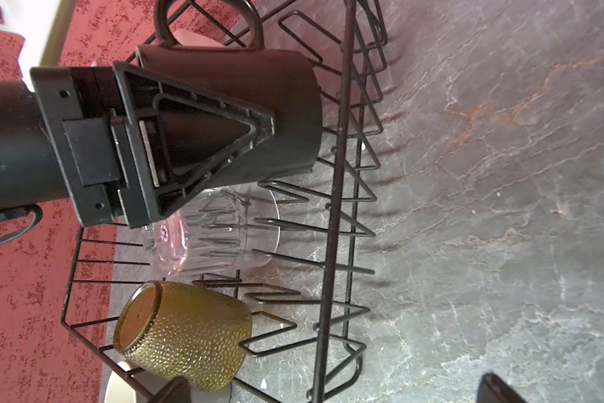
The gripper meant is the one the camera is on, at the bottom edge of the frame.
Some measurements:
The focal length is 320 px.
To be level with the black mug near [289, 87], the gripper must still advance 14 centimetres.
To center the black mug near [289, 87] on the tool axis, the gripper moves 2 centimetres to the left and 7 centimetres up.
